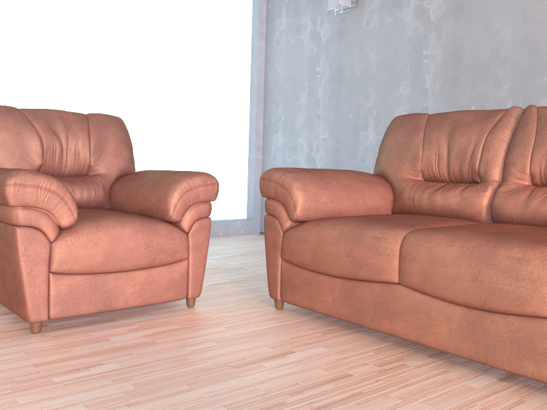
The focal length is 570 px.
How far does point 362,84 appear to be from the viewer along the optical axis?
4.43 metres

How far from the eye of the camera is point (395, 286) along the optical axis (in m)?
2.10

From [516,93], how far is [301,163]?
1.94 metres

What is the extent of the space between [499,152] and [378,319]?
3.19 feet

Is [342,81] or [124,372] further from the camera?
[342,81]

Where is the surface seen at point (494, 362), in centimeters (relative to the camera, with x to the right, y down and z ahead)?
(69, 50, 181)

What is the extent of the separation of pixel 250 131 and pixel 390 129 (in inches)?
97.0

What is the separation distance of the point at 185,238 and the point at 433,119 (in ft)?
4.54

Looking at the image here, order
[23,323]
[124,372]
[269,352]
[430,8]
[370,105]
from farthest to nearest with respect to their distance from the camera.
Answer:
1. [370,105]
2. [430,8]
3. [23,323]
4. [269,352]
5. [124,372]

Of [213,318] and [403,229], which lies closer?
[403,229]

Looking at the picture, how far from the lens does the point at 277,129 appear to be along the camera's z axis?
5.19 meters

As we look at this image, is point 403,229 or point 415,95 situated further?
point 415,95

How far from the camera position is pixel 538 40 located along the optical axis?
341 cm

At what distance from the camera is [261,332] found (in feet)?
7.43

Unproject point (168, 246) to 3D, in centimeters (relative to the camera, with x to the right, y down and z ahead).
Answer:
(-45, 18, 245)

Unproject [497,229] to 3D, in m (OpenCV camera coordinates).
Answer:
(0.80, 0.09, 2.07)

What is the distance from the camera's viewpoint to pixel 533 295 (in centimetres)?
170

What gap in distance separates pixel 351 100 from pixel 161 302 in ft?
8.66

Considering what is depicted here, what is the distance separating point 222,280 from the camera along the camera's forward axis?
128 inches

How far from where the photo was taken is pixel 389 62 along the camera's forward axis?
423 centimetres

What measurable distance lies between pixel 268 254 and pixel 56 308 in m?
0.95

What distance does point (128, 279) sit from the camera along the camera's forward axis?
2.36m

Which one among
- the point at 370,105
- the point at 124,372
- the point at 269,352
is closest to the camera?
the point at 124,372
